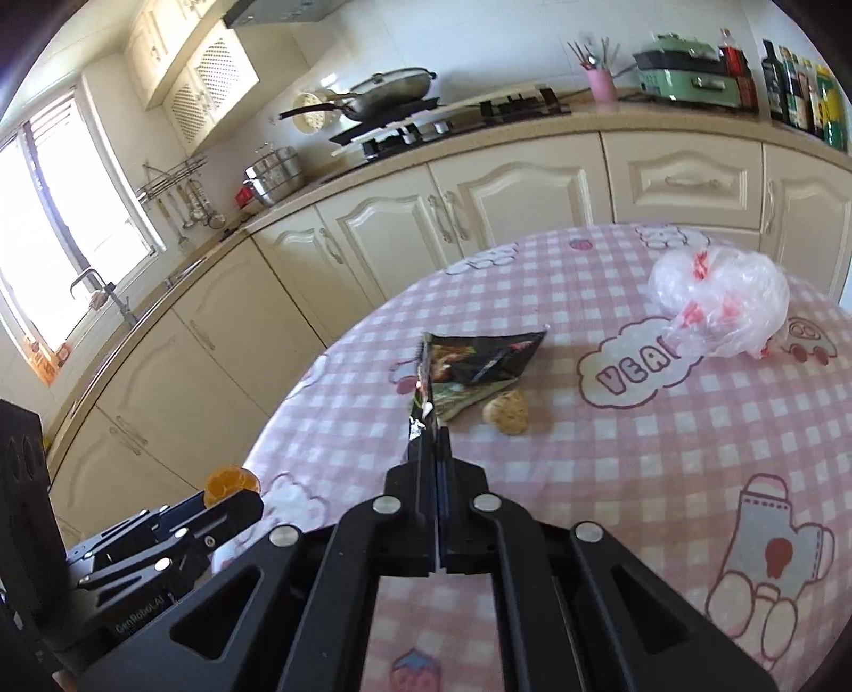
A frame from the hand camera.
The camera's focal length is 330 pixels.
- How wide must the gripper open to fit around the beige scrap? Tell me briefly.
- Close to 1.1 in.
